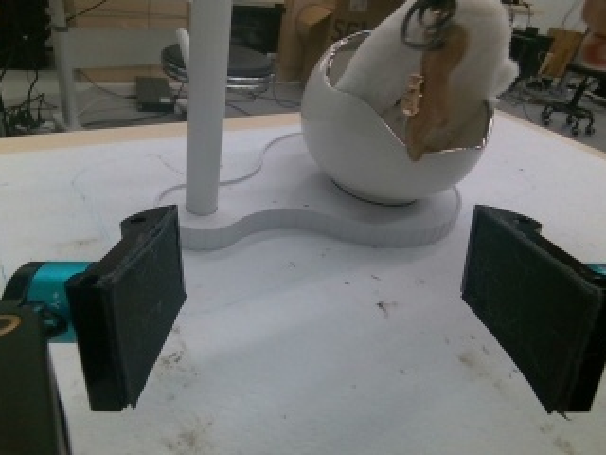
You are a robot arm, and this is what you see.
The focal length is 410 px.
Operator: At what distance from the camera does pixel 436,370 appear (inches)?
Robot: 8.2
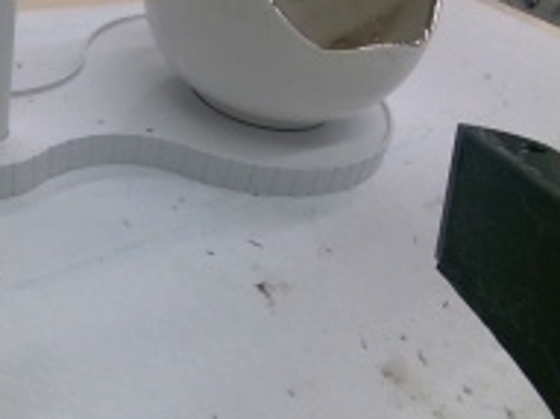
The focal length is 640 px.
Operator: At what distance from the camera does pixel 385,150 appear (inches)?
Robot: 13.4
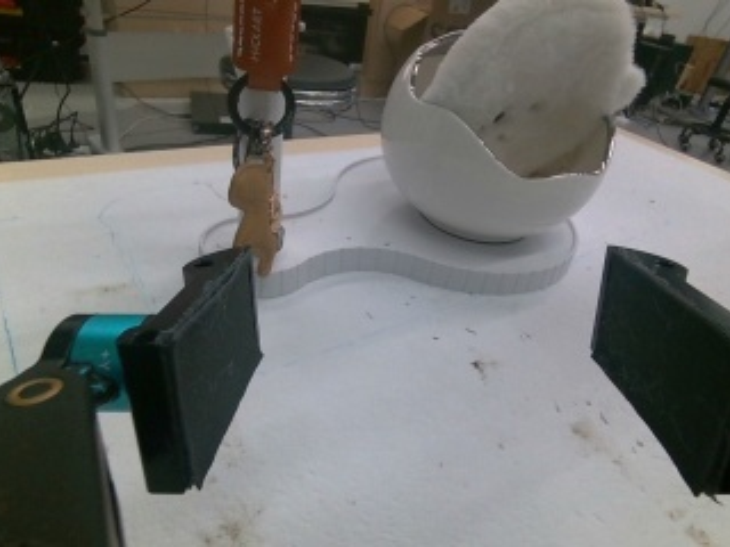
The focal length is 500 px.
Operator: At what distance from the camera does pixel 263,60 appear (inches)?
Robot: 8.2
